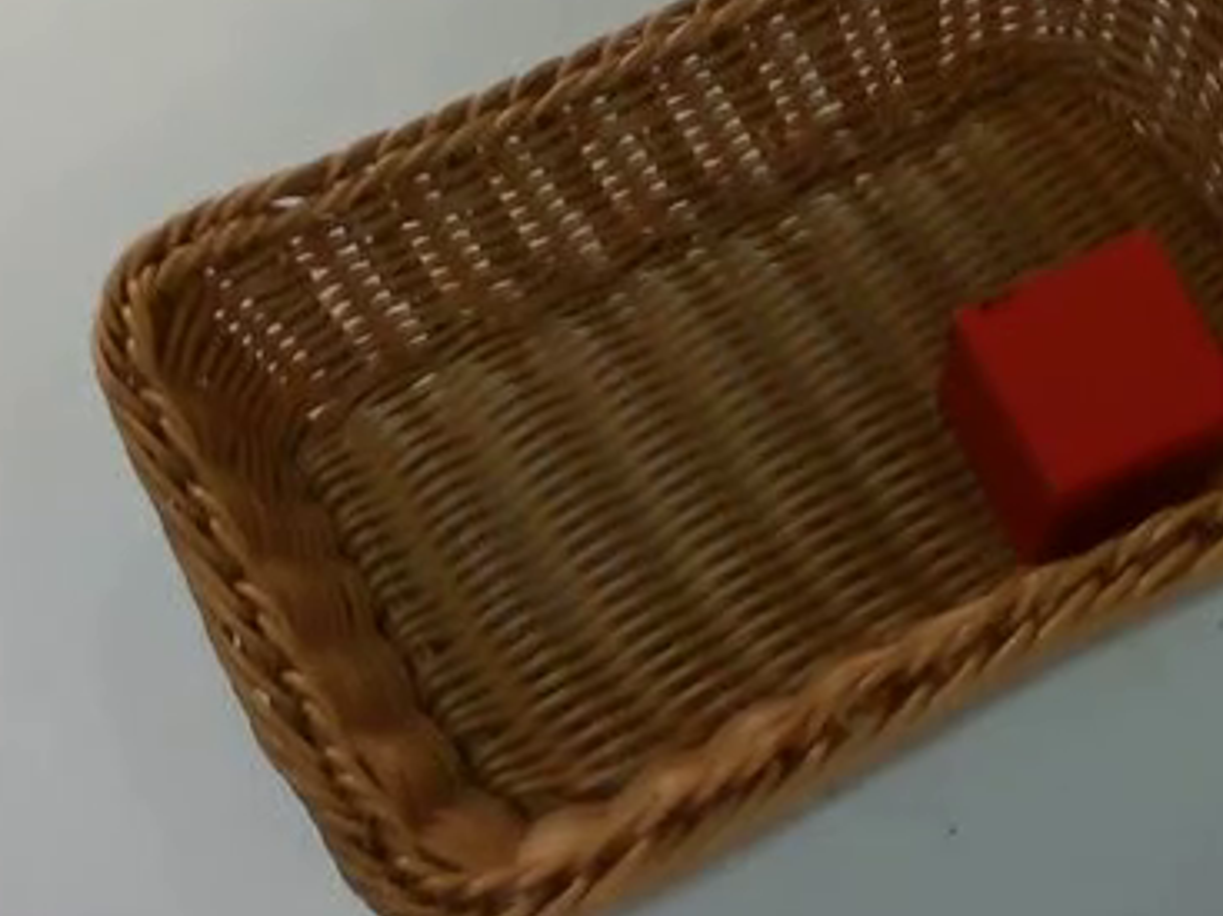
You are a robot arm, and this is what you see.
Operator: Is the red cube small enough across to fit a 3cm opening? Return a boolean.
Robot: false
Operator: Give the depth of the basket relative to the camera. Measure in cm. No need to be exact. Just the number.
Robot: 49
Operator: camera to the red cube distance pls
Measure in cm. No need to be exact. Just the number.
Robot: 44
